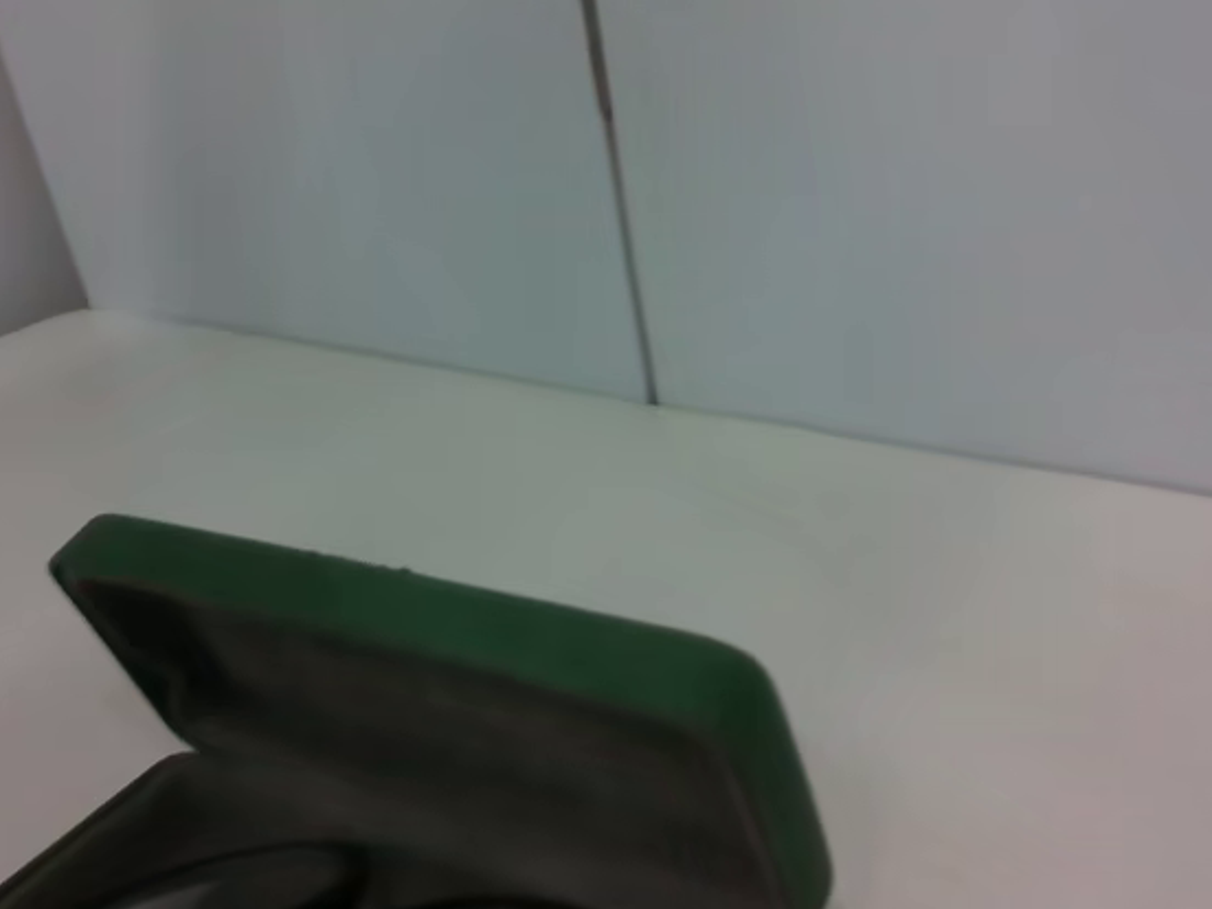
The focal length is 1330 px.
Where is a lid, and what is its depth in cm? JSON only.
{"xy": [609, 762], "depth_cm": 21.0}
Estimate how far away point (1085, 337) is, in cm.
34.5
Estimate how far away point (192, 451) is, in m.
0.490
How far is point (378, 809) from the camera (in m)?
0.272
